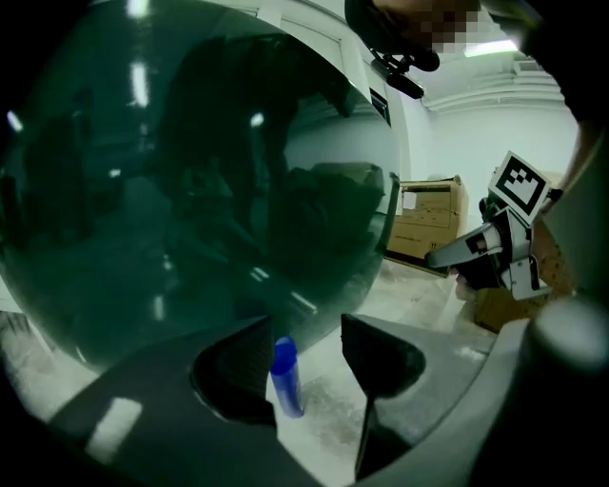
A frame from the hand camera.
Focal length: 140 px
Question: At what distance from the camera does the spot at (395, 244) appear? (in inches)
Answer: 34.1

Question: Is the distance from the camera to the spot at (340, 366) smaller than the distance from the camera to the spot at (417, 219)? Answer yes or no.
Answer: Yes.

Question: Camera distance of the spot at (306, 364)? (in inches)
Answer: 10.8

